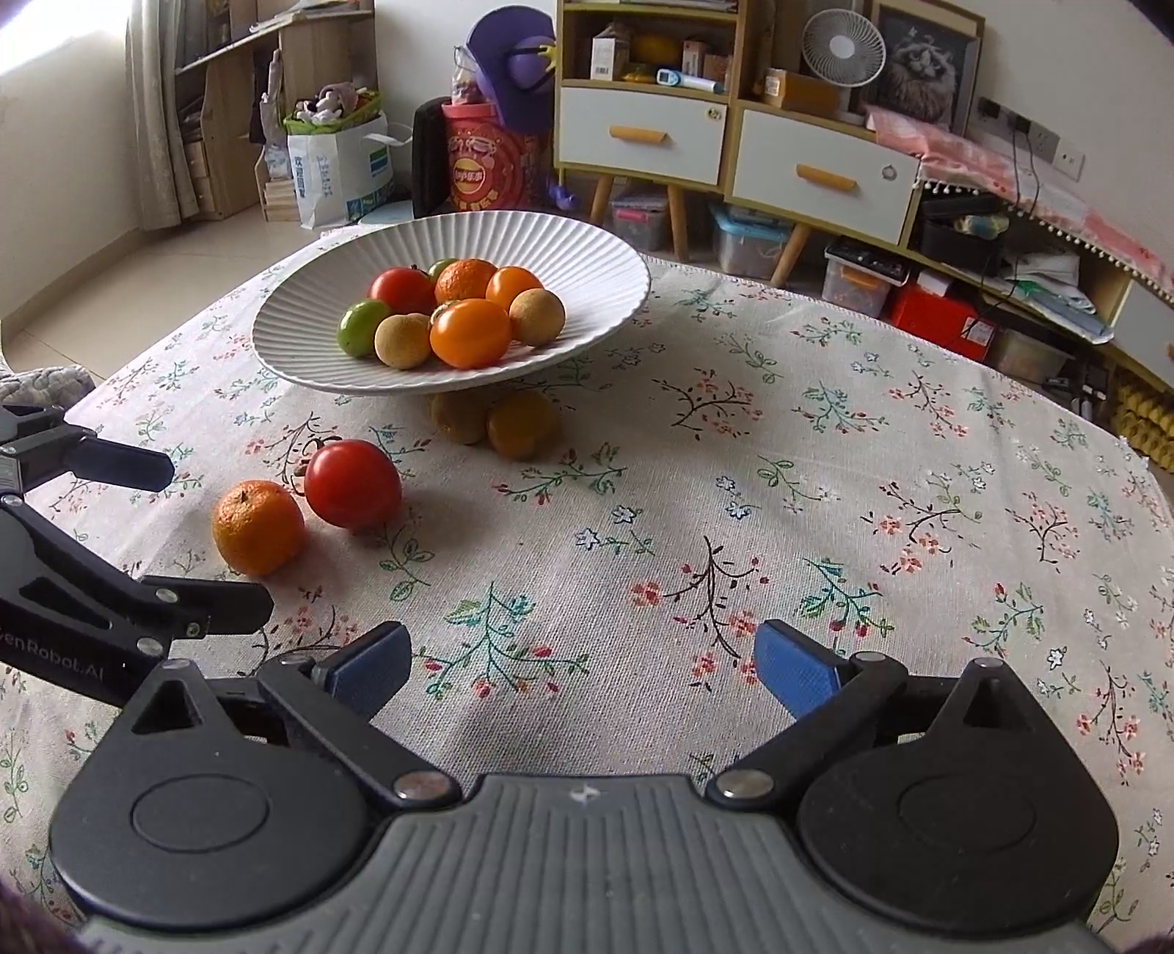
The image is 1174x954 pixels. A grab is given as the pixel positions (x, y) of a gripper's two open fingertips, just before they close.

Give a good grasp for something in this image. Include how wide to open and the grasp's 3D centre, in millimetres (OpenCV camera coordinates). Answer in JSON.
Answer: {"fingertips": [[244, 627], [292, 474]], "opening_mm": 75, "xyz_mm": [-120, 17, 184]}

